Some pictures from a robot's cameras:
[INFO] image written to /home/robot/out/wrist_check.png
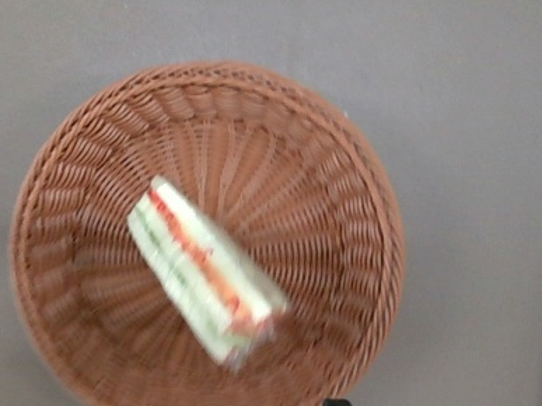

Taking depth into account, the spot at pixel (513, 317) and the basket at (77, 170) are 0.379m apart.
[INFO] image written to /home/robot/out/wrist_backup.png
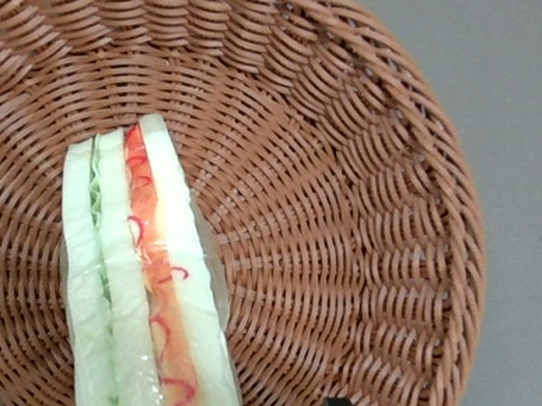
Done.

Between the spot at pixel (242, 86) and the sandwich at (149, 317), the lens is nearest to the sandwich at (149, 317).
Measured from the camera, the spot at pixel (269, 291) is 0.267m away.
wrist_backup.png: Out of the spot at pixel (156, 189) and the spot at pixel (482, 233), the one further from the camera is the spot at pixel (482, 233).
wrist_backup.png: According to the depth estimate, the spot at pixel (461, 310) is 0.240m from the camera.
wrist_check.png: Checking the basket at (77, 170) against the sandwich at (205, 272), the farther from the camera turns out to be the basket.
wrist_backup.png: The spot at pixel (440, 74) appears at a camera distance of 0.304m.
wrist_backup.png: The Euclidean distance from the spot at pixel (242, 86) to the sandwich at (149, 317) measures 0.137m.
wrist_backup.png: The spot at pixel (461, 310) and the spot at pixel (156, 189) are 0.140m apart.
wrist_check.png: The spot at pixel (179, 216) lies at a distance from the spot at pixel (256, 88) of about 0.104m.
